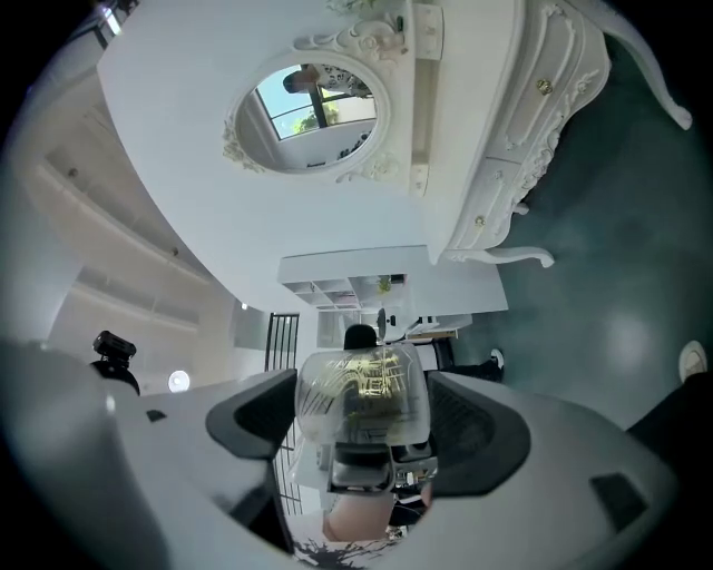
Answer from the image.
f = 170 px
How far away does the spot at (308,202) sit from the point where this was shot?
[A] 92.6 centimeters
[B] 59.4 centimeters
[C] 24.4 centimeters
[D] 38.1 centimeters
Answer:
[A] 92.6 centimeters
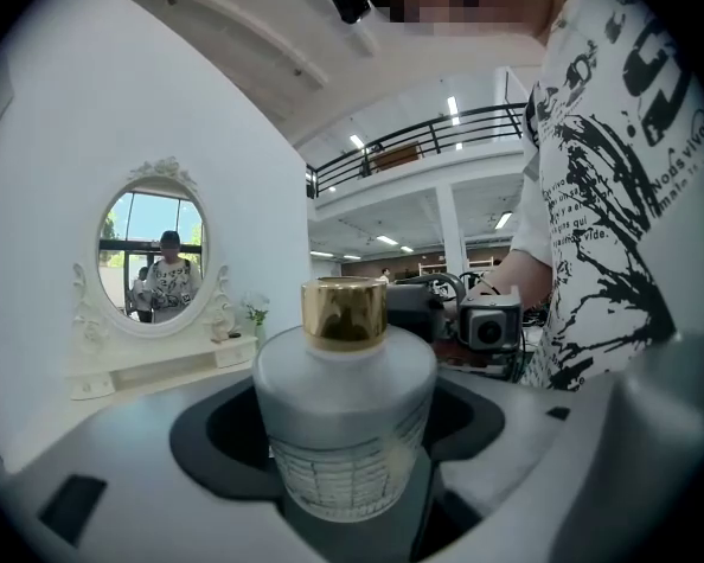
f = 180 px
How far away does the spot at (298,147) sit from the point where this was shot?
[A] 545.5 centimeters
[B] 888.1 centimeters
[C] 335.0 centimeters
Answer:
[C] 335.0 centimeters
